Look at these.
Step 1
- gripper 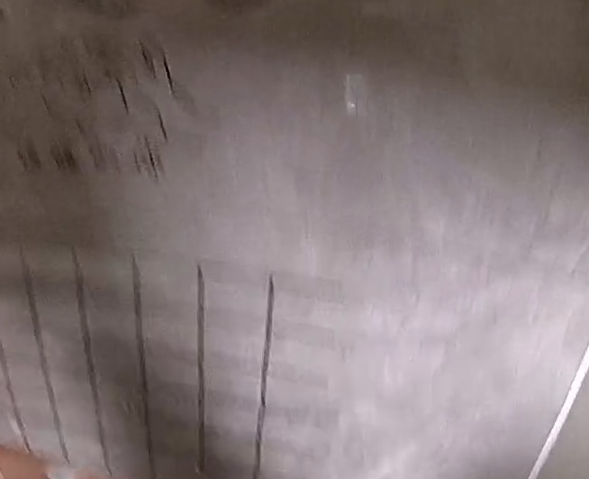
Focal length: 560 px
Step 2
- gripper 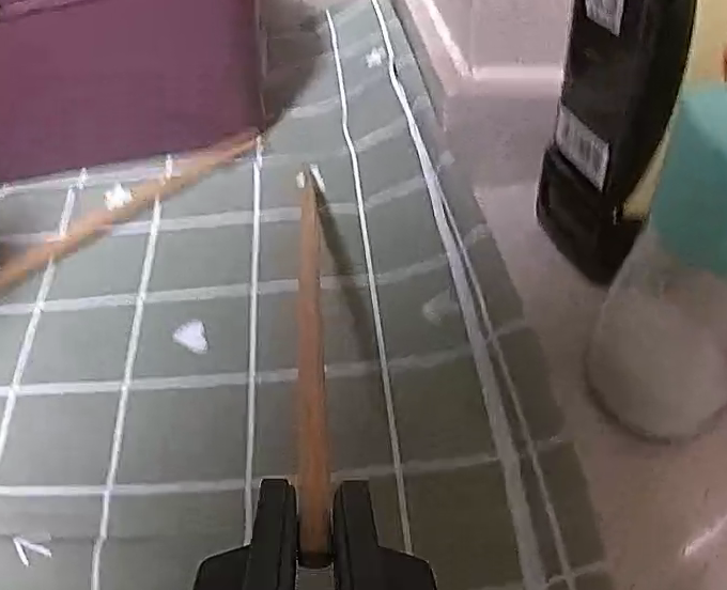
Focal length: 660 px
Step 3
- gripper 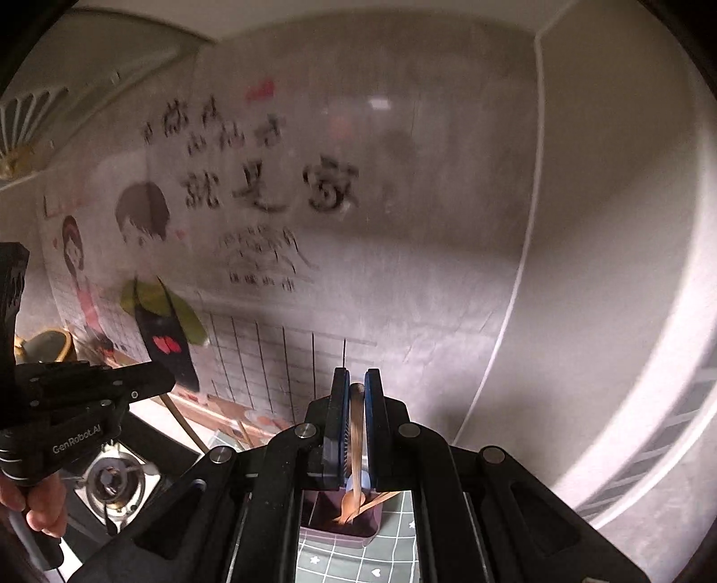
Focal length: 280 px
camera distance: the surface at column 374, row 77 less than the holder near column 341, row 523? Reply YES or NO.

YES

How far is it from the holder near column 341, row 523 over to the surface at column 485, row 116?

About 53.1 centimeters

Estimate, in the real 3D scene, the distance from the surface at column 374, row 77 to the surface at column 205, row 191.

About 23.2 centimeters

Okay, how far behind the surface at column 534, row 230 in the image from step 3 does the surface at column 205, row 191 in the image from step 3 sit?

About 5.7 centimeters

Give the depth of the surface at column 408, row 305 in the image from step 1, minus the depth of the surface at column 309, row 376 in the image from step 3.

-8.2 centimeters

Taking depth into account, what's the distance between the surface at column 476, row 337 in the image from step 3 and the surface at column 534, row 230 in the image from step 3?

About 13.7 centimeters

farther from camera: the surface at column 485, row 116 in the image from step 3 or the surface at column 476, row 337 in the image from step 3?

The surface at column 476, row 337 in the image from step 3

